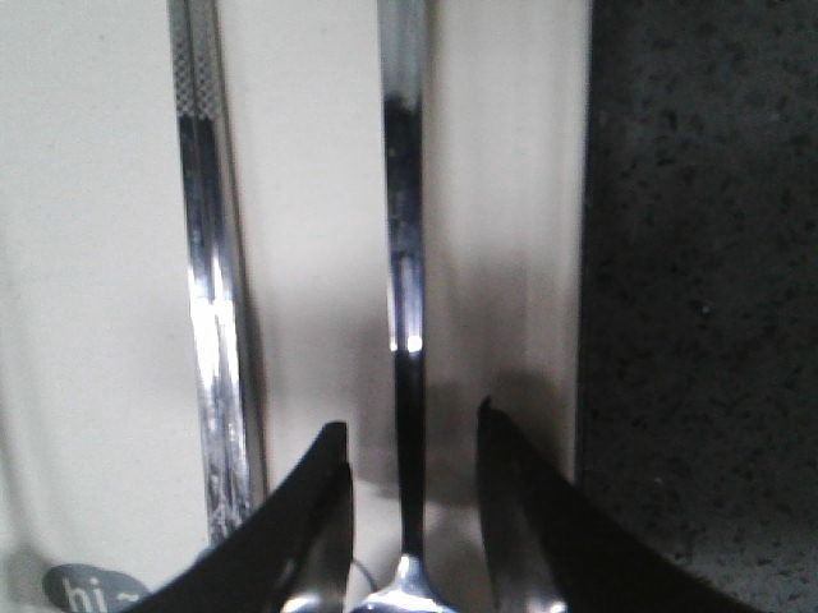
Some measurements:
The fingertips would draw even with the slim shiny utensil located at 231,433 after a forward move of 0.020 m.
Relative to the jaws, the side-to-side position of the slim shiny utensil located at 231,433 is 0.041 m to the left.
